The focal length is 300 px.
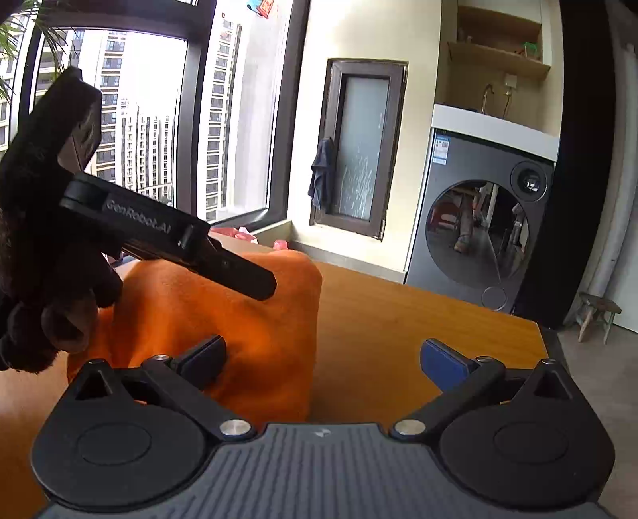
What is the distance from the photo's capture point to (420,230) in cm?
144.4

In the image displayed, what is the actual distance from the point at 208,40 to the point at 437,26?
1.112 meters

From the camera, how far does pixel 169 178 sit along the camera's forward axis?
3.700ft

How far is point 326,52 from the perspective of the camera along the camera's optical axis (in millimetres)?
1373

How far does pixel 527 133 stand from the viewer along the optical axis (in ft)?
3.480

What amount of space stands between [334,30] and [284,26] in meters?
0.302

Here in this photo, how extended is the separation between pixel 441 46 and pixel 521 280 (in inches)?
50.90

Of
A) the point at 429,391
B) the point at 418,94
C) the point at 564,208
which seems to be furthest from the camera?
the point at 418,94

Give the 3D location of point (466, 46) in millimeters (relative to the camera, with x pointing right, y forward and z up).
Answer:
(884, 1283, 1373)

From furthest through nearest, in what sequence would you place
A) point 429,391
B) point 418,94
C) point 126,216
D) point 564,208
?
point 418,94
point 564,208
point 429,391
point 126,216

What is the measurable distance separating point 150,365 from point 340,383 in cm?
19.7

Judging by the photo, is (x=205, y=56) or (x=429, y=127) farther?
(x=429, y=127)

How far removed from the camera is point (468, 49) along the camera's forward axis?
4.304ft

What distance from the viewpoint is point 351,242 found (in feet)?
5.695

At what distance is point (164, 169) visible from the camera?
1091 millimetres

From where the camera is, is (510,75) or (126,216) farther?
(510,75)

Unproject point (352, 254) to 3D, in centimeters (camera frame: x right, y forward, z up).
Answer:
(17.7, 175.9, 9.4)

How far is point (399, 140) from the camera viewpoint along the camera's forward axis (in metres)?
1.410

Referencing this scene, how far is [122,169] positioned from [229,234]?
520 mm

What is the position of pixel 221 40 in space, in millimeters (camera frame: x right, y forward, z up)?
(-477, 1039, 1088)

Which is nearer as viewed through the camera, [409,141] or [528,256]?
[528,256]

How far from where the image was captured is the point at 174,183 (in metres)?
1.146

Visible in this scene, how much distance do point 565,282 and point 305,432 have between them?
5.556ft
